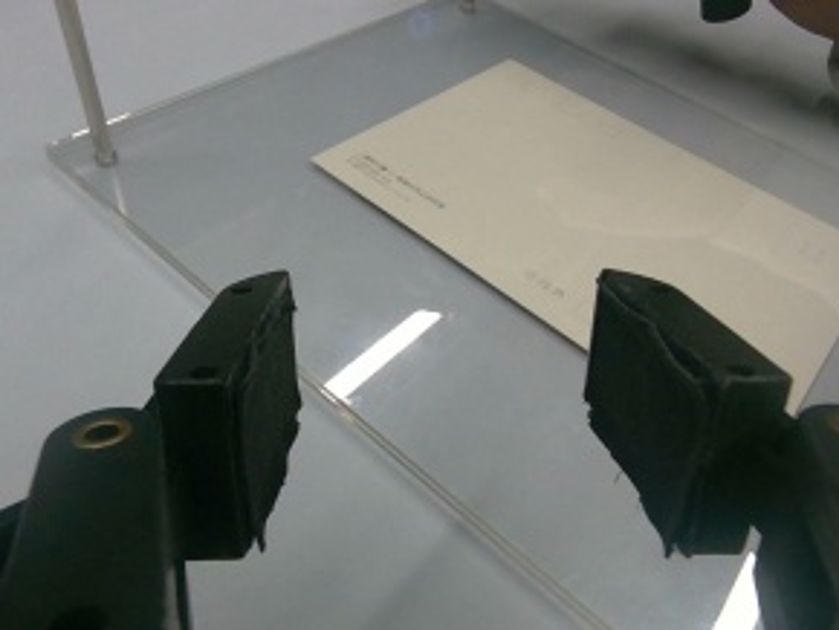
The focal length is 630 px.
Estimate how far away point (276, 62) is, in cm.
28.9
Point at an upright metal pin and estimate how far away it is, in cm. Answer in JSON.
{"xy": [82, 79], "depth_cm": 19.8}
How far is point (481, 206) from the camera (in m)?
0.237
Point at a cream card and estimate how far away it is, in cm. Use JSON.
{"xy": [600, 203], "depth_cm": 24.8}
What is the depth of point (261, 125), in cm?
25.5
